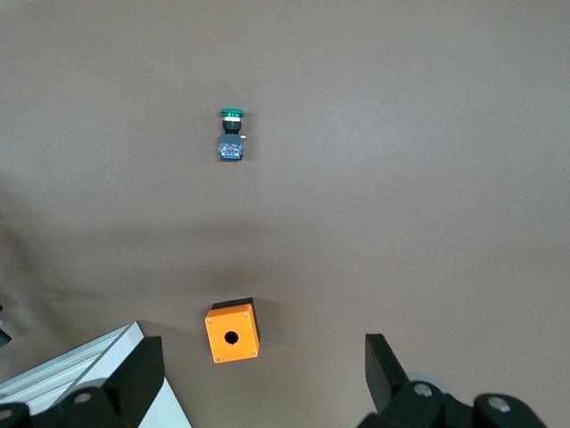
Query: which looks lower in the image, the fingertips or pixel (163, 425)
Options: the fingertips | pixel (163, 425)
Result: pixel (163, 425)
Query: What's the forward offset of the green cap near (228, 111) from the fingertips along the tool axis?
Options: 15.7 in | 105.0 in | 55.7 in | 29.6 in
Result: 15.7 in
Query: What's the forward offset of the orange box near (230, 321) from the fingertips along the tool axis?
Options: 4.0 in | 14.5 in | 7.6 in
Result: 14.5 in
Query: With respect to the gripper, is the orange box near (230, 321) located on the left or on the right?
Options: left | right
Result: left
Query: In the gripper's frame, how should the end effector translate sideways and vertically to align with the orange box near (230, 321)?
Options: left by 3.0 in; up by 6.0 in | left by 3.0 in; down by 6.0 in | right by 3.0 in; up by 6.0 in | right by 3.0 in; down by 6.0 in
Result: left by 3.0 in; down by 6.0 in
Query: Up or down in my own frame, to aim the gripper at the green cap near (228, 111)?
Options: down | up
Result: up
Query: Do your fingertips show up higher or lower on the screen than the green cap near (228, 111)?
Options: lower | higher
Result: lower
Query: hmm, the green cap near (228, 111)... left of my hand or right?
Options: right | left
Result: left
